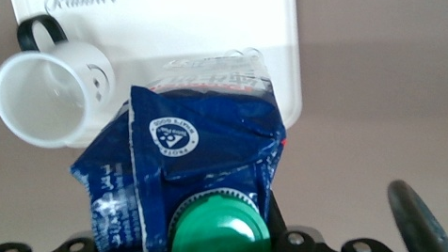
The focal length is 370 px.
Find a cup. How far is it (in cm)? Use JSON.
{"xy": [50, 91], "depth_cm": 41.9}
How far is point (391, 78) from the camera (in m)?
0.41
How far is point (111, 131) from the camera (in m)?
0.12
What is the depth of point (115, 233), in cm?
10.7
